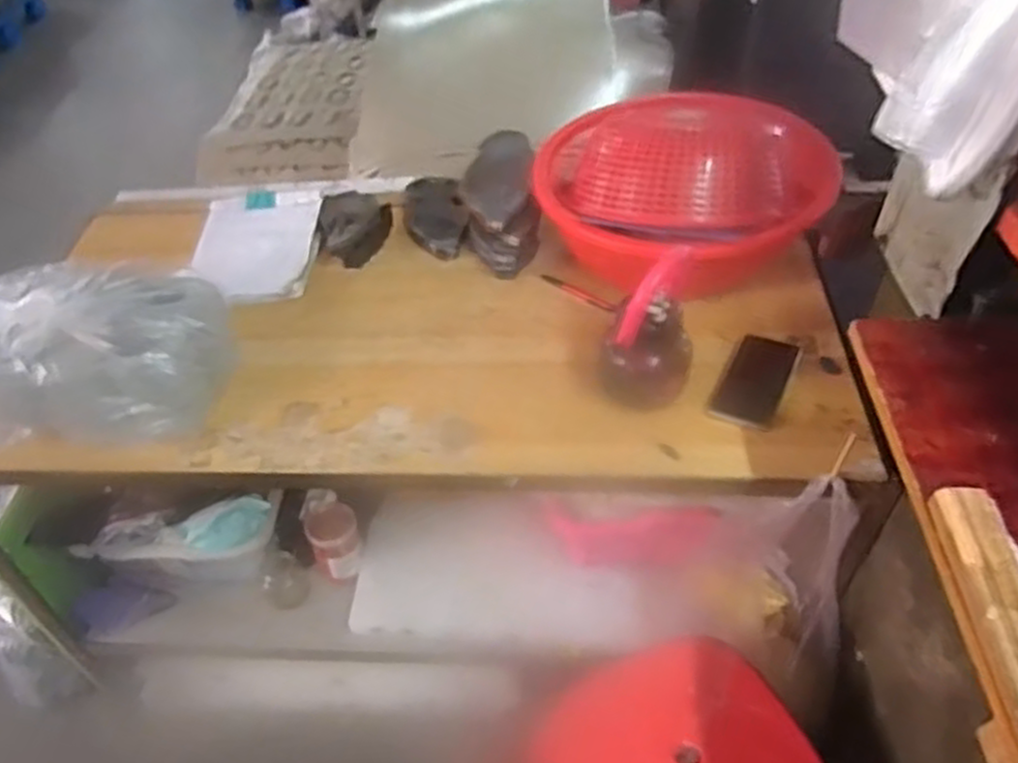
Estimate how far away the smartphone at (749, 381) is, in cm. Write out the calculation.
Edge pixels: (774, 338), (738, 424)
Real size parallel to the image plane ~ 11.9 cm
Apparent size = sqrt((774 - 738)**2 + (424 - 338)**2) = 93 px
Focal length ~ 780 px
Distance = focal length * real size / apparent size = 780 * 11.9 / 93 = 99.8 cm
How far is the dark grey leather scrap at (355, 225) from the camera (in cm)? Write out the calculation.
Edge pixels: (352, 191), (352, 269)
Real size parallel to the image plane ~ 12.6 cm
Apparent size = 269 - 191 = 78 px
Distance = focal length * real size / apparent size = 780 * 12.6 / 78 = 126.0 cm
